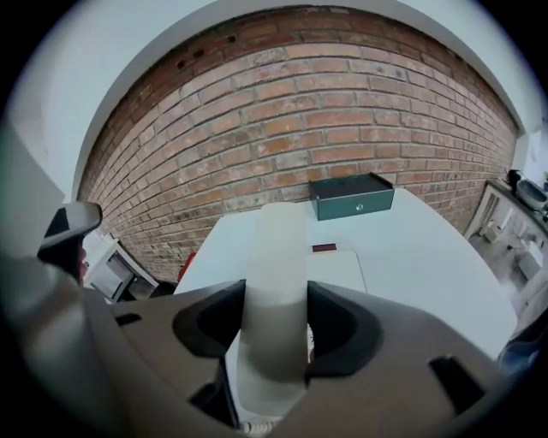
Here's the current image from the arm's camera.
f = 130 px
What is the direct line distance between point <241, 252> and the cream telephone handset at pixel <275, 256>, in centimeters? 28.2 cm
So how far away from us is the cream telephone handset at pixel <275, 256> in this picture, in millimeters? 94 mm
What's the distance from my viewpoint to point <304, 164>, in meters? 0.412 m
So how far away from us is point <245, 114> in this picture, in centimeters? 33.1 cm
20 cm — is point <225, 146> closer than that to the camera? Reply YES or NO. NO
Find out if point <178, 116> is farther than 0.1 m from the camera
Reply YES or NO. YES
